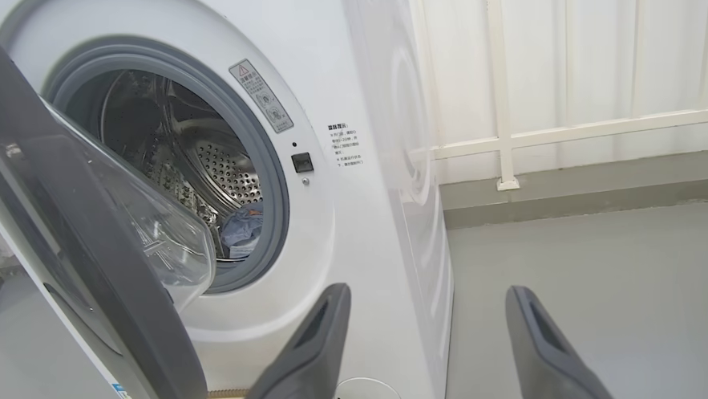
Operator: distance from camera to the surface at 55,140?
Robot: approx. 26.4 centimeters
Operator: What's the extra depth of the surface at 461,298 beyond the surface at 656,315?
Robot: approx. 21.6 centimeters
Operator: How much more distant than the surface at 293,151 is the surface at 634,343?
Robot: approx. 14.4 centimeters
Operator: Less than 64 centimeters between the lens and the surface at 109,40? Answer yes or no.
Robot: yes
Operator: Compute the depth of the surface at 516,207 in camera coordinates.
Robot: approx. 107.5 centimeters
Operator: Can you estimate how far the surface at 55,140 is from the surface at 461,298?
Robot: approx. 78.0 centimeters
